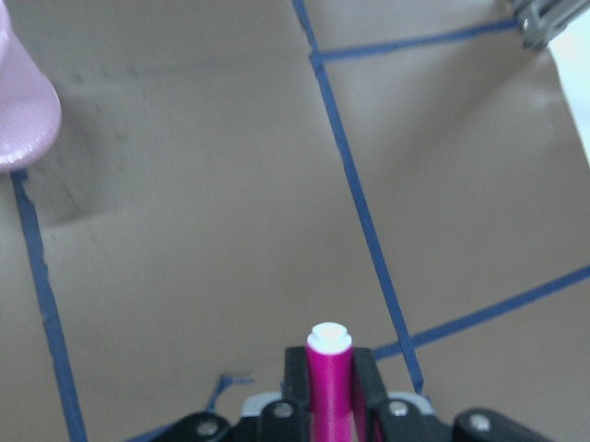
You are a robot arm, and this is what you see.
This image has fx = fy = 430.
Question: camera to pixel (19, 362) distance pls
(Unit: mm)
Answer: 273

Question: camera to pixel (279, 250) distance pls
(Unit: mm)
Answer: 322

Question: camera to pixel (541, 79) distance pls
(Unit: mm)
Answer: 405

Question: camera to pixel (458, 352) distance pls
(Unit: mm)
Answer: 337

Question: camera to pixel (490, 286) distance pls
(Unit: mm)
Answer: 353

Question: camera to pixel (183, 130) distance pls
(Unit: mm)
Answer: 323

